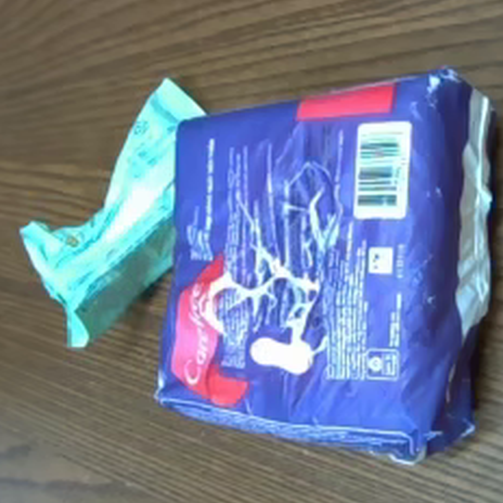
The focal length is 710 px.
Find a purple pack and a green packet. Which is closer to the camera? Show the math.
Purple pack: pixel (328, 304), depth ≈ 24.3 cm
Green packet: pixel (102, 259), depth ≈ 33.9 cm
Comparison: 24.3 < 33.9
Answer: purple pack
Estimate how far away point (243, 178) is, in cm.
26.9
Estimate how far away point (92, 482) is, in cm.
37.8
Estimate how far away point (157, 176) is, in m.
0.324
